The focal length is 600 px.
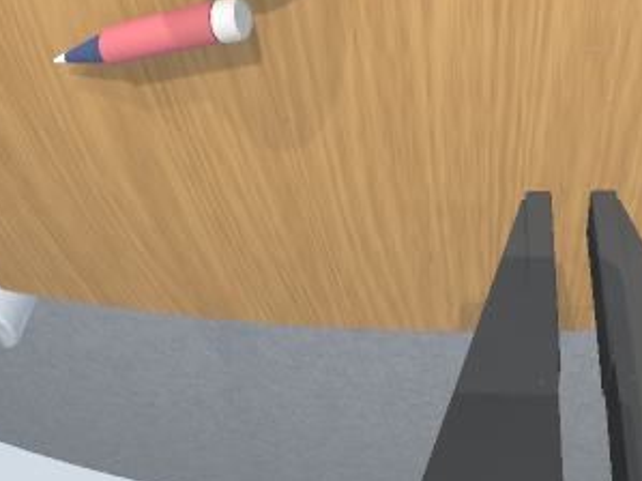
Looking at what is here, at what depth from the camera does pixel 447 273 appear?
0.291 meters

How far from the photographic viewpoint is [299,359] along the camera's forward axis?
86.62 inches

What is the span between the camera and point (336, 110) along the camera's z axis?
8.82 inches

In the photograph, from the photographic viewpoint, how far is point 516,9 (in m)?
0.174

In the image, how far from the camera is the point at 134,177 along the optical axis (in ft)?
0.927

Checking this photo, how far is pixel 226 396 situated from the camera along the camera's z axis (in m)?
2.646

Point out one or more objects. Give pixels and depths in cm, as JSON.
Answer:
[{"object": "marker", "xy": [166, 33], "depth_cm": 19.5}]

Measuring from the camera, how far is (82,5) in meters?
0.211
